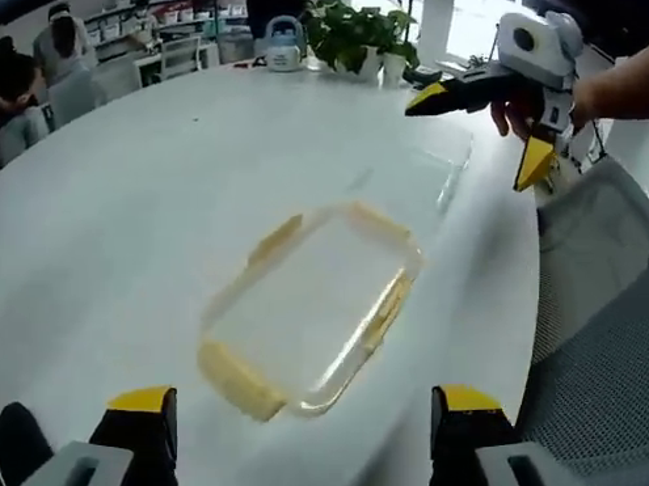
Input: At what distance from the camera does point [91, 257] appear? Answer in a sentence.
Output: The camera sees point [91, 257] at a depth of 8.2 inches.
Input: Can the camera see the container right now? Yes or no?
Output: Yes.
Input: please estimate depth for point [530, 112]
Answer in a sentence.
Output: Along the camera's viewing axis, point [530, 112] is 8.5 inches out.
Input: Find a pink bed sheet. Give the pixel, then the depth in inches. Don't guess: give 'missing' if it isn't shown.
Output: missing
